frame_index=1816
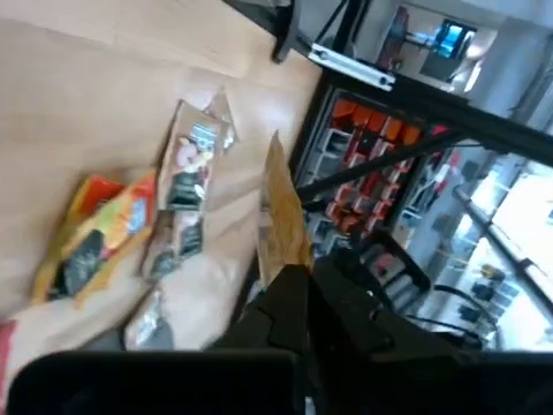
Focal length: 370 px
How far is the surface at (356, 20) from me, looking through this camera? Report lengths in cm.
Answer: 56.1
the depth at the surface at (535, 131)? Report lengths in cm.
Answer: 51.6
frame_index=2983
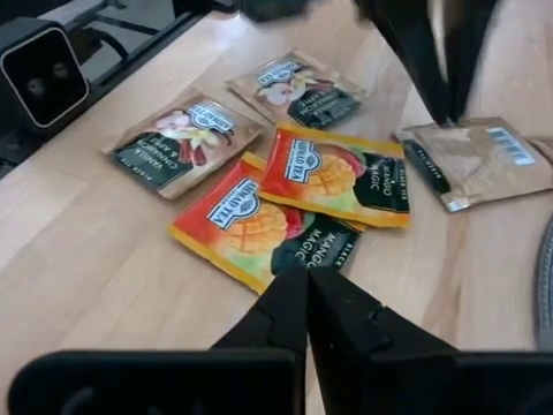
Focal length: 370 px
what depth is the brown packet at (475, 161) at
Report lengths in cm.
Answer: 21.6
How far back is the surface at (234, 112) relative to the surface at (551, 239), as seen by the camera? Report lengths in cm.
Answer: 5.1
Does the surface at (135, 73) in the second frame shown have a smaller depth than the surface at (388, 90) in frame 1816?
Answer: yes
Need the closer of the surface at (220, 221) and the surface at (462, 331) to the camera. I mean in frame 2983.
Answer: surface at (462, 331)
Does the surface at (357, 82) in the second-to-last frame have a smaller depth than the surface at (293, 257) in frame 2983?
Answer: no
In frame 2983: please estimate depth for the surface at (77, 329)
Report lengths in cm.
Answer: 14.4
